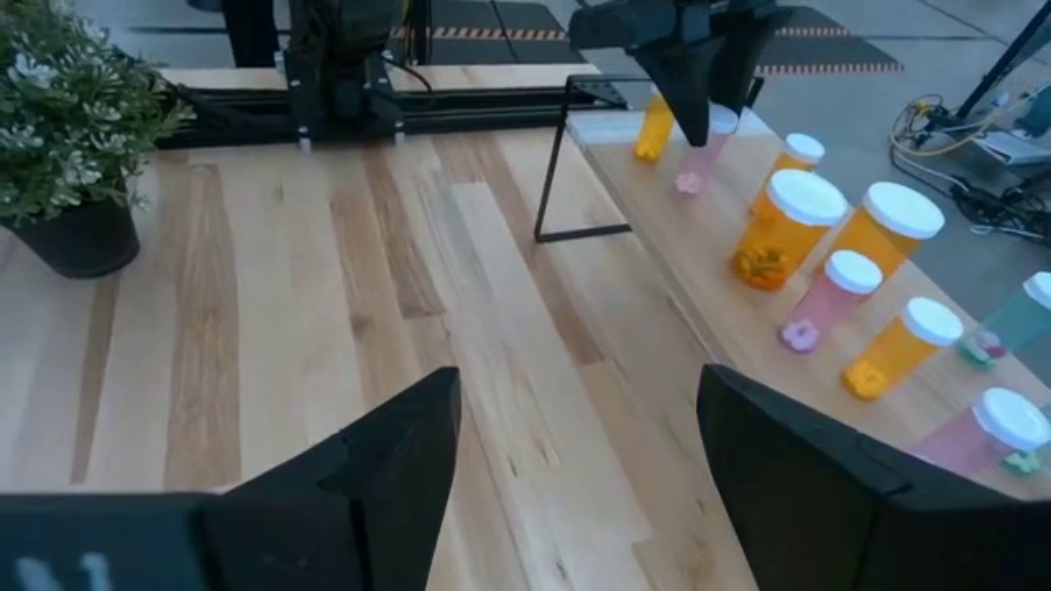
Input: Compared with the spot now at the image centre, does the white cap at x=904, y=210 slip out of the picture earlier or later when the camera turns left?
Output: earlier
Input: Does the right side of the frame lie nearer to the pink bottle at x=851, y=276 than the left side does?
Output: yes
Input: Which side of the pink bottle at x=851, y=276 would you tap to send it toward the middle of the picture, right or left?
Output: right
